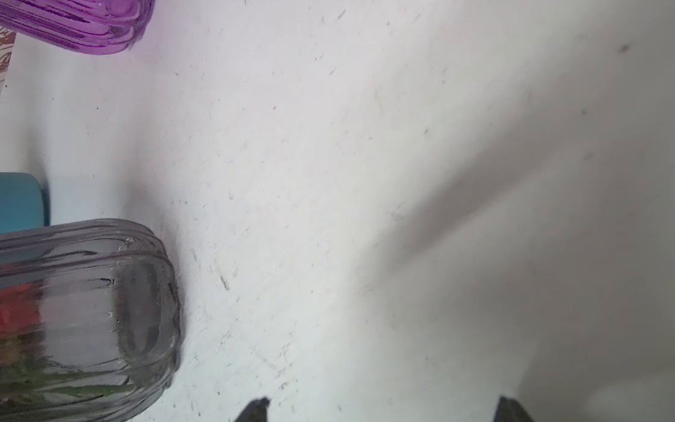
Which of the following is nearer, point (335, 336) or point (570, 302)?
point (570, 302)

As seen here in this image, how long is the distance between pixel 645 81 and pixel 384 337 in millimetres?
96

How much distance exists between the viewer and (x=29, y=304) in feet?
0.667

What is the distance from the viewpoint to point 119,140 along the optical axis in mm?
298

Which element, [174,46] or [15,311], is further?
[174,46]

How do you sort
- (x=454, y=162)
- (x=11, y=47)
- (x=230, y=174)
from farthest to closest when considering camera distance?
(x=11, y=47)
(x=230, y=174)
(x=454, y=162)

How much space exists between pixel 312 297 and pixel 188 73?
0.140 m

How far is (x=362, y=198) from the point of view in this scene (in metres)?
0.136

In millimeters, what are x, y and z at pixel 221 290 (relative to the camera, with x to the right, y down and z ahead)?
(-53, 34, 201)

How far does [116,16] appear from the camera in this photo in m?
0.249

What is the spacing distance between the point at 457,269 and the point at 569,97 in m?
0.050

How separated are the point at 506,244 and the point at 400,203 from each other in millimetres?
35

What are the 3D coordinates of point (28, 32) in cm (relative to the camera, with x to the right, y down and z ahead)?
(-17.3, -9.6, 24.8)

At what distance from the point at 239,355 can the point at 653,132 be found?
0.172 meters

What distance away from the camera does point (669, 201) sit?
7.6 centimetres

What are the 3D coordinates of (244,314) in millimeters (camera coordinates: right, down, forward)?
(-39, 42, 186)

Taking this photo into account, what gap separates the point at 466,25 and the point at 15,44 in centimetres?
67.4

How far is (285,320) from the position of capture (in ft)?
0.544

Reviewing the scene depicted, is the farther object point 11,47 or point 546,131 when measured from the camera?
point 11,47

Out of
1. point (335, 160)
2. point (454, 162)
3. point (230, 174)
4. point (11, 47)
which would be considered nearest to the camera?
point (454, 162)

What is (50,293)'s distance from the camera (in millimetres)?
207

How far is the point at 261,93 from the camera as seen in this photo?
17.7 cm

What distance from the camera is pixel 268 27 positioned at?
0.174 metres
